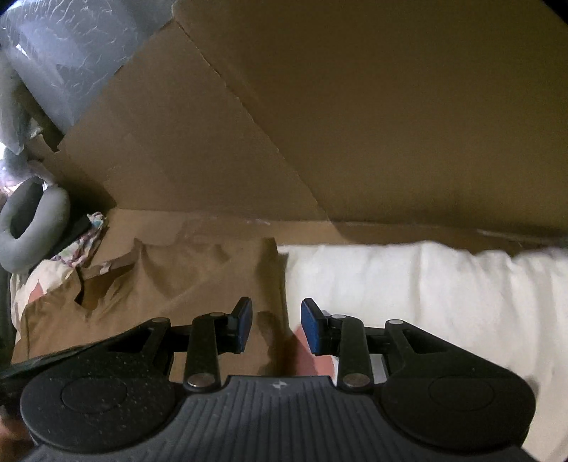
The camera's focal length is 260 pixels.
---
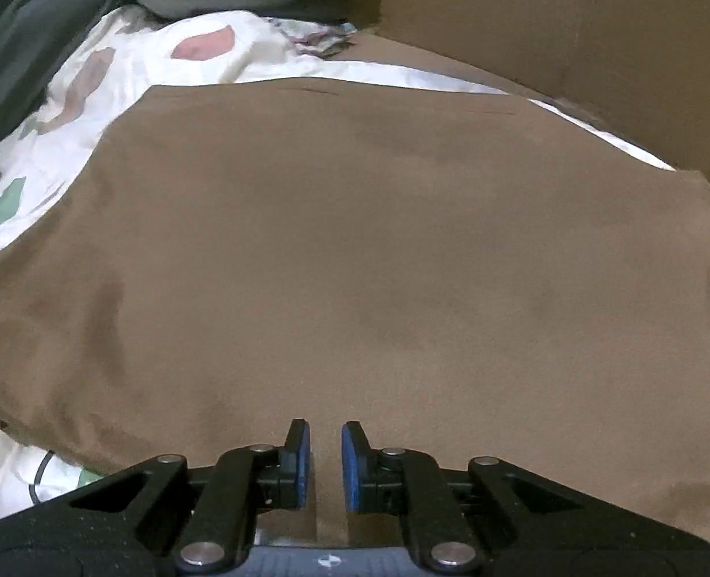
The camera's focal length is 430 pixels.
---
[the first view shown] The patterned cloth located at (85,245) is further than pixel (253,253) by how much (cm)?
24.1 cm
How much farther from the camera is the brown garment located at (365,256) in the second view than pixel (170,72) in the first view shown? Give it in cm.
8.1 cm
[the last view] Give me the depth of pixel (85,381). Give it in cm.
19.5 cm
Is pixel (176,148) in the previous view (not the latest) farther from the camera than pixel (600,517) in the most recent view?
yes
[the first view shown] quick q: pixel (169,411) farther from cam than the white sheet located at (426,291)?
no
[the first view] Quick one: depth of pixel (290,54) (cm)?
10.1 cm
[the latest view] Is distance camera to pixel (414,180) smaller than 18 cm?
no
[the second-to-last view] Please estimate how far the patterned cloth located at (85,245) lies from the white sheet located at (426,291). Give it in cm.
60.8 cm
